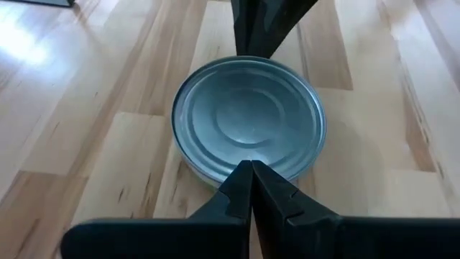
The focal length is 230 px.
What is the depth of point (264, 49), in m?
0.153
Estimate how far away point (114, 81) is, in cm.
17.9
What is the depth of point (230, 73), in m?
0.136
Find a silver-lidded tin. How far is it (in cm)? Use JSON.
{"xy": [248, 116], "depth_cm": 13.1}
